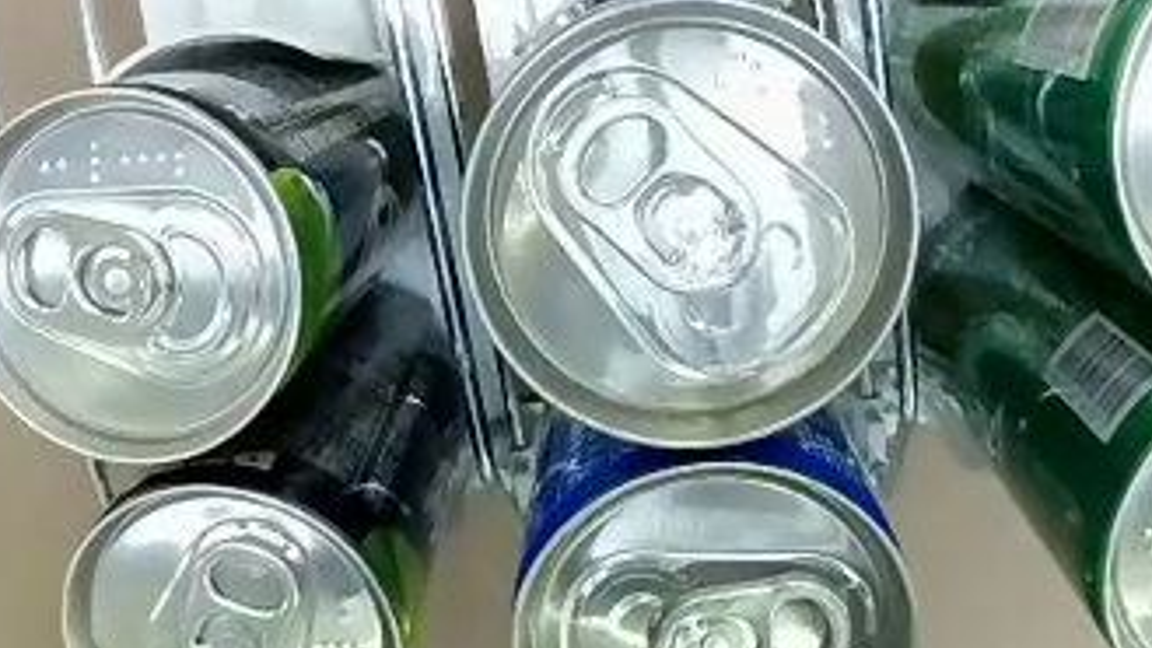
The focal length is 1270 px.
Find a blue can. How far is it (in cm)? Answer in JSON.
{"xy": [716, 611], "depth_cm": 15.3}
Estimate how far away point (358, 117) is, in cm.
21.2
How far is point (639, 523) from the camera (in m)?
0.151
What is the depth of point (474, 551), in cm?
31.2
